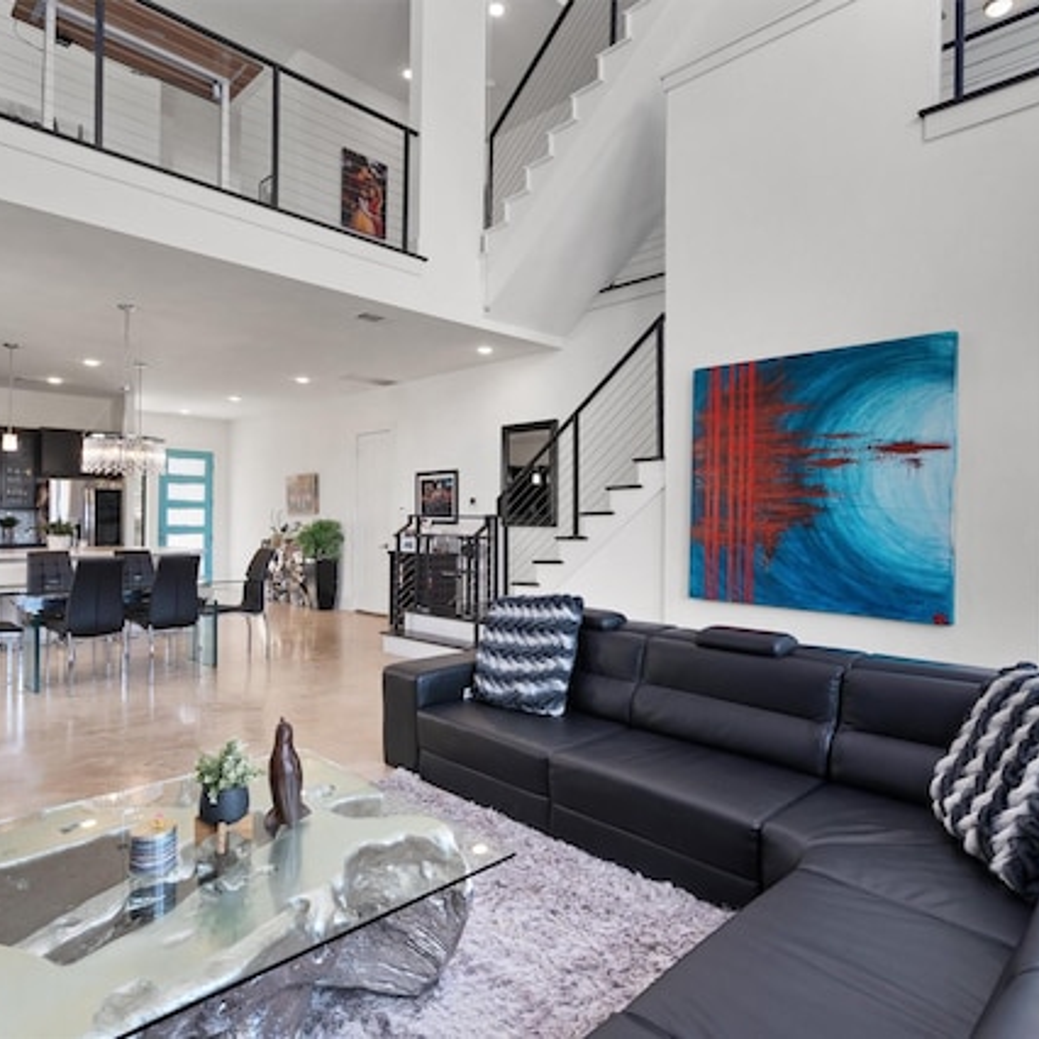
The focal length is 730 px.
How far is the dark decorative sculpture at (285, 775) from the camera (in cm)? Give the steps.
Endpoints: (287, 719), (285, 827)
Actual size ≈ 31.7 cm
Size in pixels = √((287 - 285)² + (827 - 719)²) = 108 px
Depth = focal length × actual size / size in pixels = 730 × 31.7 / 108 = 214.3 cm
